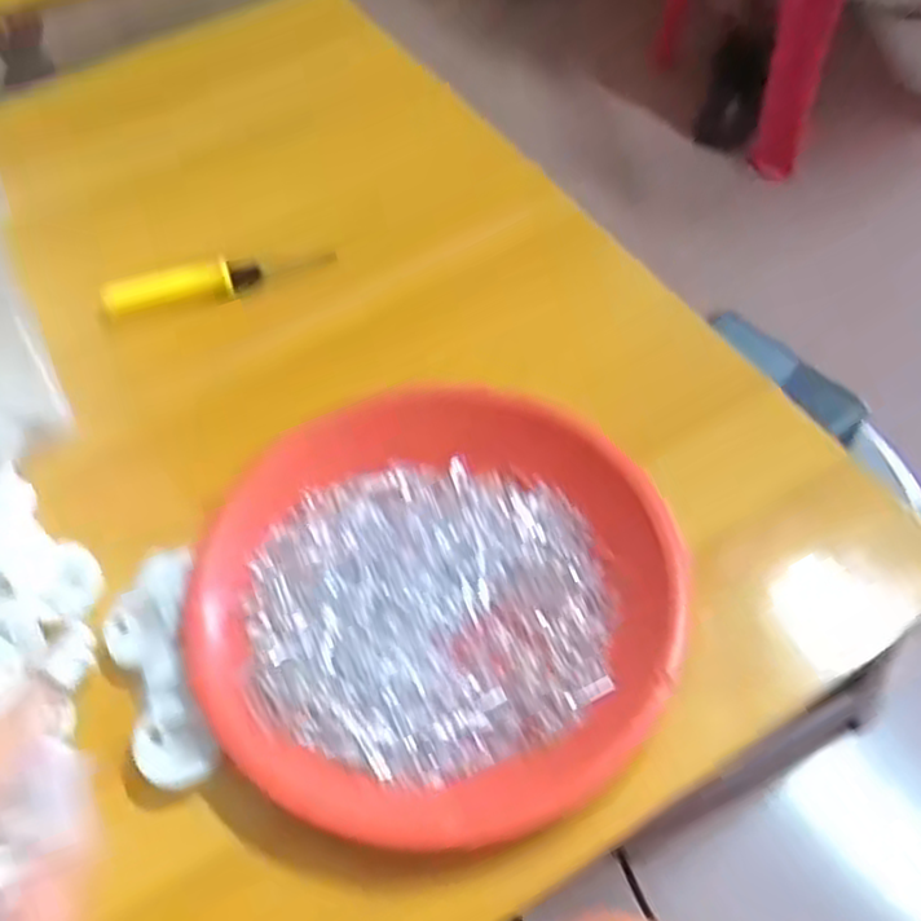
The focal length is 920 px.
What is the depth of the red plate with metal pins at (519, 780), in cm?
37.6
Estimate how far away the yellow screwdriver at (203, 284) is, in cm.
49.6
